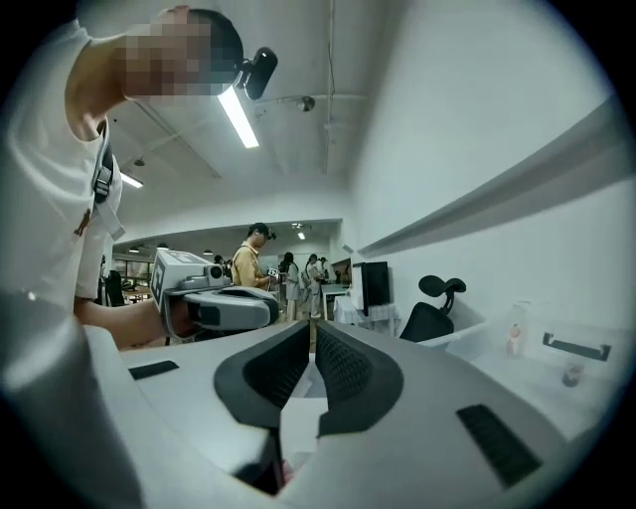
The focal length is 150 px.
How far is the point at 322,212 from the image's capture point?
2.870 m

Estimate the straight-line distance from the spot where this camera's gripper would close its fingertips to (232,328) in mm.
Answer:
74

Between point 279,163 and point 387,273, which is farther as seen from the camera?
point 279,163

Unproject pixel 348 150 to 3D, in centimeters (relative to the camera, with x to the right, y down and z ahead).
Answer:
(59.8, -170.4, 226.1)

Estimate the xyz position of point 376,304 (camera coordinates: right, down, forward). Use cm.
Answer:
(71.6, 62.1, 158.7)

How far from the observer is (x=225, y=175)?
3.032 m

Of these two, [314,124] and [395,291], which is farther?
[314,124]

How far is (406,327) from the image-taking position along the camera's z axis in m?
0.921

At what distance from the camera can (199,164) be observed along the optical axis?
100.71 inches

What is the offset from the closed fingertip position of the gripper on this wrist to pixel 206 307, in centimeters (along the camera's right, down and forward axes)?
(-9.4, 0.1, 1.3)

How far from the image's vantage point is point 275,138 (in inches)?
80.64

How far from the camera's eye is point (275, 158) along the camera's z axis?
264.5 cm

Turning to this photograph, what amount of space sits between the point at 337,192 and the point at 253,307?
10.074 ft

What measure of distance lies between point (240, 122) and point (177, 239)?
584.2 cm

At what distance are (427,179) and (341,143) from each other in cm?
188.7

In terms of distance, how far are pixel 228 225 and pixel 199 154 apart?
1557 millimetres

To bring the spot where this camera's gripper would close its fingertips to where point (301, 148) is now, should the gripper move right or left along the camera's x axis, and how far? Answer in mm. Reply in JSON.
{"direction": "left", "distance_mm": 203}

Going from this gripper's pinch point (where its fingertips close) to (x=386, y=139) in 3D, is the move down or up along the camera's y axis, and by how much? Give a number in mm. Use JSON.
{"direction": "up", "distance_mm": 1087}

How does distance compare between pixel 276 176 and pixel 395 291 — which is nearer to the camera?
pixel 395 291

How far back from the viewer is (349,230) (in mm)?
2787

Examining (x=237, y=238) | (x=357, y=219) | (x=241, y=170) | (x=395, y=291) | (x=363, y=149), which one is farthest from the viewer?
(x=237, y=238)

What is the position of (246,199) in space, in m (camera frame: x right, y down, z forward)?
(-1.424, -1.095, 2.986)

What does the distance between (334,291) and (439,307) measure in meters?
2.419

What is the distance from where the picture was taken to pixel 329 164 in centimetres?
264.5

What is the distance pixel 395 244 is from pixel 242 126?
2213 millimetres

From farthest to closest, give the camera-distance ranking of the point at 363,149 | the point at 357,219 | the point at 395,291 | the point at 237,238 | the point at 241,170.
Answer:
1. the point at 237,238
2. the point at 241,170
3. the point at 357,219
4. the point at 363,149
5. the point at 395,291

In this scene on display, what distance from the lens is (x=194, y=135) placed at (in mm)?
1721
